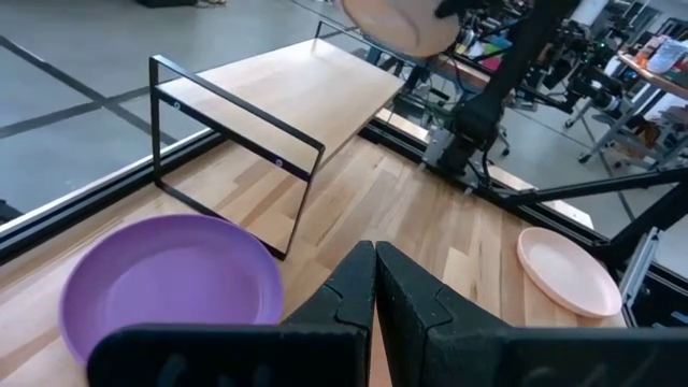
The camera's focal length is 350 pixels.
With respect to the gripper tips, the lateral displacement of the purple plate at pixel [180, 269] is 8 in left.
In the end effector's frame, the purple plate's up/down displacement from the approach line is 6 in down.
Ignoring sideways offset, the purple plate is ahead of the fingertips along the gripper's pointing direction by 9 in.
